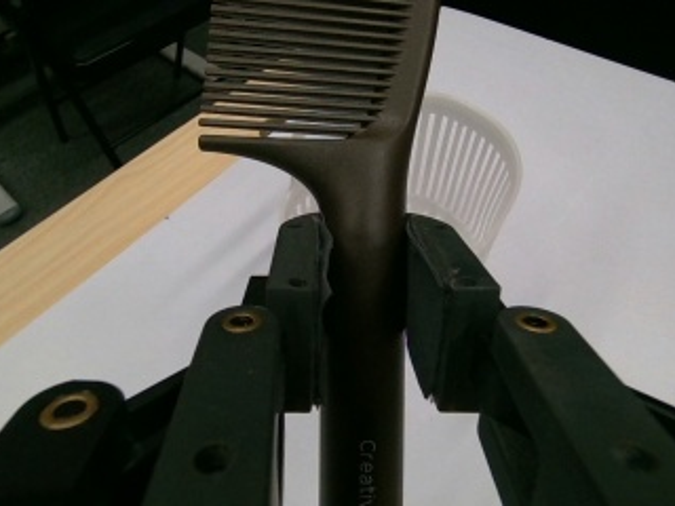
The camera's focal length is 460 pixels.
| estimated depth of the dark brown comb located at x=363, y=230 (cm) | 10.0 |
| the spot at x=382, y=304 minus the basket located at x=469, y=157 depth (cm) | -18.2 |
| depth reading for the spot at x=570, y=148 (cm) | 38.3 |
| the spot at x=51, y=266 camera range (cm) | 34.9 |
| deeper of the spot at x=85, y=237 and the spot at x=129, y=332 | spot at x=85, y=237 |
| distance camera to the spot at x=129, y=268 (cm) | 32.2 |
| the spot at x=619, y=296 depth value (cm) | 30.2 |
